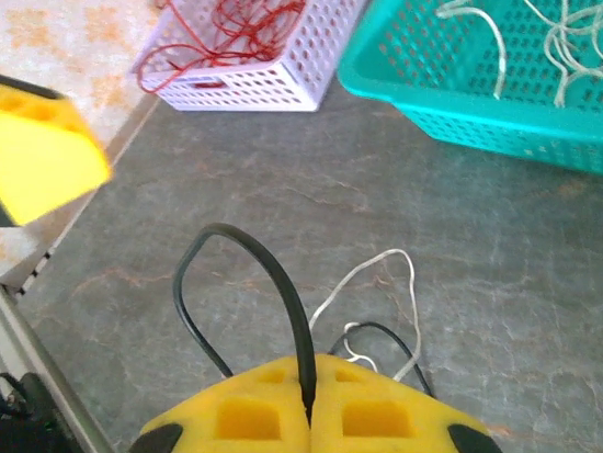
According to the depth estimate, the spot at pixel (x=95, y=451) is 39.8 centimetres from the camera.
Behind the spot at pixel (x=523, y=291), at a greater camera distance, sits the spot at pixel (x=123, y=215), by 26.5 centimetres.
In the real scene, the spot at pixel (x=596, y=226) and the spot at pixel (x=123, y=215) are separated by 49.8 centimetres, point to point.
